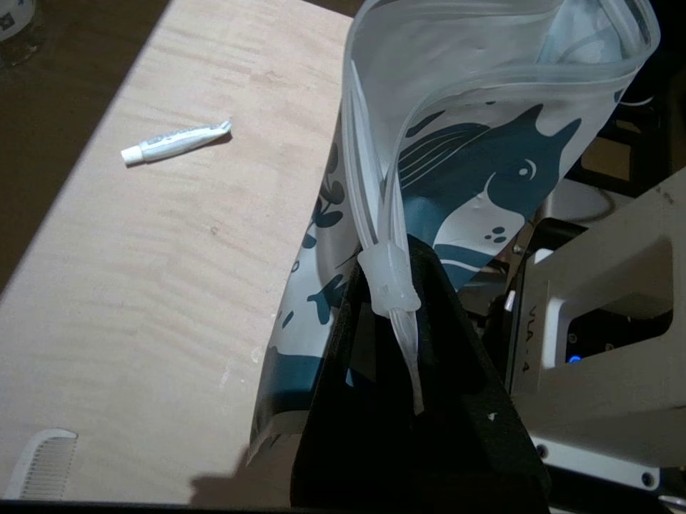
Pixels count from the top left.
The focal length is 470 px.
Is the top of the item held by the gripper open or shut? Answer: Open
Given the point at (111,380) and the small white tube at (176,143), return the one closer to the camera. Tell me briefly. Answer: The point at (111,380) is nearer.
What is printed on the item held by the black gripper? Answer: A blue whale and plant shapes
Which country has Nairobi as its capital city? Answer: Nairobi is the capital of Kenya.
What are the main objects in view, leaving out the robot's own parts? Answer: Small tube, comb, zip bag, table
